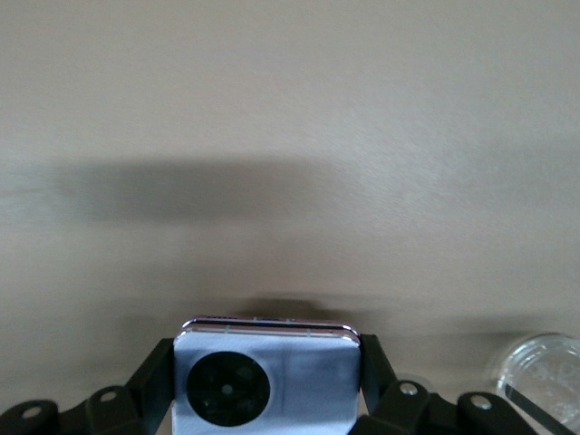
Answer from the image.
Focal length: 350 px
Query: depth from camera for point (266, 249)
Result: 17.1 centimetres
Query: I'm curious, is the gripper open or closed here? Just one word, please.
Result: Open
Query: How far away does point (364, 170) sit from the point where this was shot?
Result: 16.8 centimetres
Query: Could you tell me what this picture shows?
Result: A pale, silvery-lilac phone with a big round black camera area sits between two black jointed arms, with a clear glass-like object at the right edge and a plain pale surface behind.
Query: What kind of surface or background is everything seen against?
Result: A plain, pale greyish-beige surface
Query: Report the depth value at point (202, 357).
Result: 13.3 centimetres
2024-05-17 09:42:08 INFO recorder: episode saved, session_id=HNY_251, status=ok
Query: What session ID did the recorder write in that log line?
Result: The session ID in the log line is HNY_251.
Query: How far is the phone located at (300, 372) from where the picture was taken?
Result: 13.5 centimetres
